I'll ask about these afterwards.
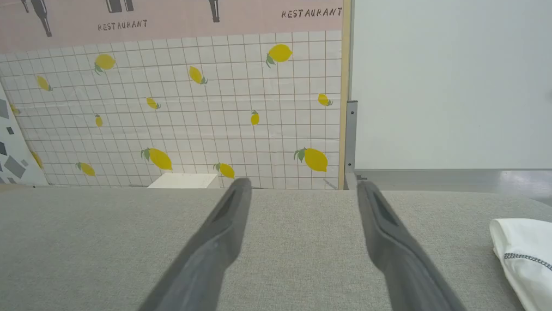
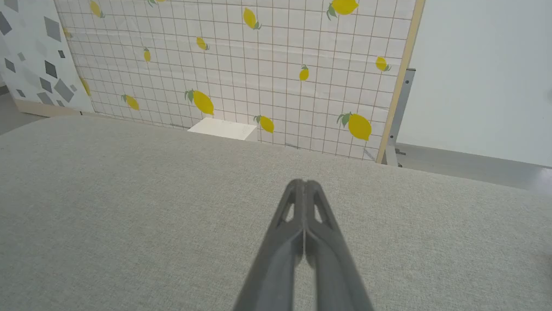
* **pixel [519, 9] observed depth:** 0.74m
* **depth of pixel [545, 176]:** 0.94m
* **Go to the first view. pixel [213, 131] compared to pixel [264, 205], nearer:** pixel [264, 205]
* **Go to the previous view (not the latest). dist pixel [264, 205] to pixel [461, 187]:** 1.05m
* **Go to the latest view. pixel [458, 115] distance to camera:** 0.94m
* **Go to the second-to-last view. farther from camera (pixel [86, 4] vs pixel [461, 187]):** pixel [461, 187]
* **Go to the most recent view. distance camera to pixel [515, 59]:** 0.80m
